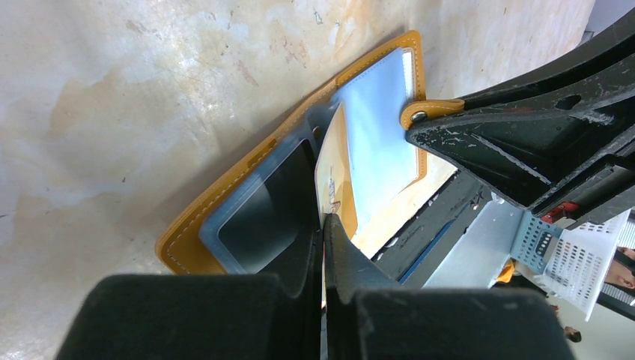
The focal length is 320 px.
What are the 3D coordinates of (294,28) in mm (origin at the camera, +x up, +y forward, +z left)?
(58, 122, 11)

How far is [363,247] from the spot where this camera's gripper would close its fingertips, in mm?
95

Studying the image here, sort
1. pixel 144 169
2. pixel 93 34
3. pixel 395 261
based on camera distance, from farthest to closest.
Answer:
pixel 395 261
pixel 144 169
pixel 93 34

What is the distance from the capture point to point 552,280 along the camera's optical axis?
75.9 centimetres

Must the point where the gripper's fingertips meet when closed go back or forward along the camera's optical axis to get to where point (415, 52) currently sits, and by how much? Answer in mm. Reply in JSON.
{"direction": "forward", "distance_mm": 23}

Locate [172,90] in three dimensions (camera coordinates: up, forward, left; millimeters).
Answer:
(28, 99, 46)

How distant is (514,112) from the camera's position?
157 mm

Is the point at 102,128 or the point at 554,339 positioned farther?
the point at 102,128

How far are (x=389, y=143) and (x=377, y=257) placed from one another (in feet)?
0.35

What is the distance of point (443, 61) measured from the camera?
8.54 inches

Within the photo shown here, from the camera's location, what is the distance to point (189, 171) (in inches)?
4.46

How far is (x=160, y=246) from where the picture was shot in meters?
0.11

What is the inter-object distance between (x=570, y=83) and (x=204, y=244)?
0.18m

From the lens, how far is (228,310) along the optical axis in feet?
0.10

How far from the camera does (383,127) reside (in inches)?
7.08

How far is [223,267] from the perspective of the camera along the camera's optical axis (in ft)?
0.39

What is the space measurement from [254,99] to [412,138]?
109 mm

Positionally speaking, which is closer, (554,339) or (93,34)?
(554,339)

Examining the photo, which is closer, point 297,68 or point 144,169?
point 144,169

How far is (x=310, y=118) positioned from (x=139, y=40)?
6.9cm

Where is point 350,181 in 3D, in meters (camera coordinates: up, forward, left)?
(-0.001, 0.174, -0.015)

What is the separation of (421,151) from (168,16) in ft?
0.54

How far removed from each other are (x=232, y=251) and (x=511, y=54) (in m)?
0.33

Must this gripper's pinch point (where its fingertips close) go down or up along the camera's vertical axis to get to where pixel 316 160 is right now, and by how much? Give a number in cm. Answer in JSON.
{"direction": "up", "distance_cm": 2.8}

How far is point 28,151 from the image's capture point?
7.9 centimetres

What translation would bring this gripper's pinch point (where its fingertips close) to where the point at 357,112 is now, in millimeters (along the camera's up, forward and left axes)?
(53, 12, -17)

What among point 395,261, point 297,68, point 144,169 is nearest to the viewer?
point 144,169
